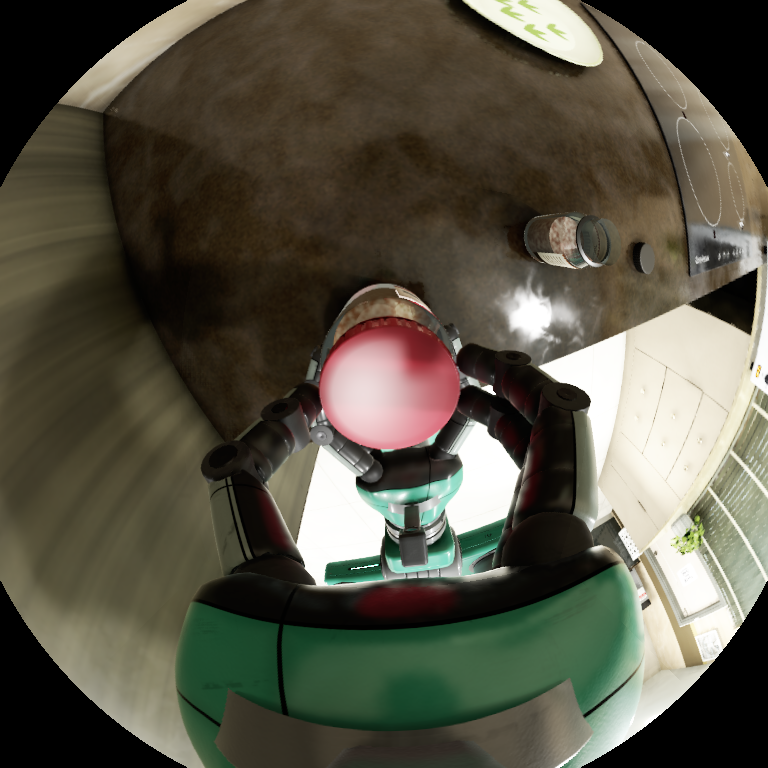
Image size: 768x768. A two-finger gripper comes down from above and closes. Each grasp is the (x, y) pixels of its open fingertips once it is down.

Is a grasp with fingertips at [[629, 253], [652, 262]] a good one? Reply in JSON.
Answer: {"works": true}

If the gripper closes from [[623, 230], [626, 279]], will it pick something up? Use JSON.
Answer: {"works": false, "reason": "misses"}

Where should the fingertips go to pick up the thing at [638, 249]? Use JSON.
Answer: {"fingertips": [[640, 234], [641, 280]]}

